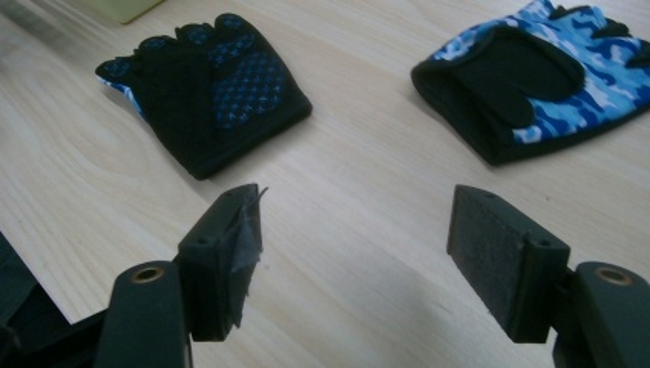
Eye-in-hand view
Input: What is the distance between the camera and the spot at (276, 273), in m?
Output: 0.138 m
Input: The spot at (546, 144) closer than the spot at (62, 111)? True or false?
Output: true
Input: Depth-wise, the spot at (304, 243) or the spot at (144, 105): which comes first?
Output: the spot at (304, 243)
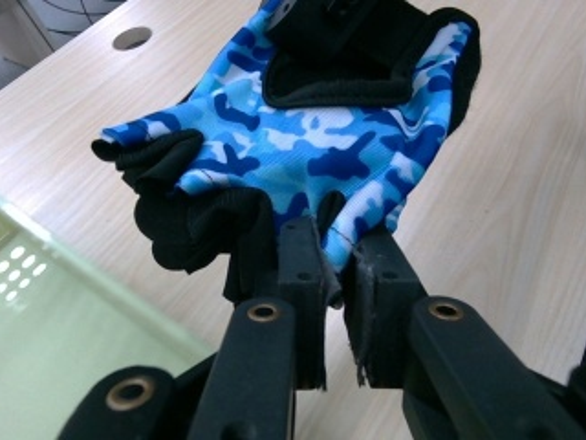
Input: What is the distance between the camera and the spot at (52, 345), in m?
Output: 0.262 m
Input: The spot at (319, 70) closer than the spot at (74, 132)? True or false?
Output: true
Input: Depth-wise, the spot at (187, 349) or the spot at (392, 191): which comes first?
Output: the spot at (392, 191)
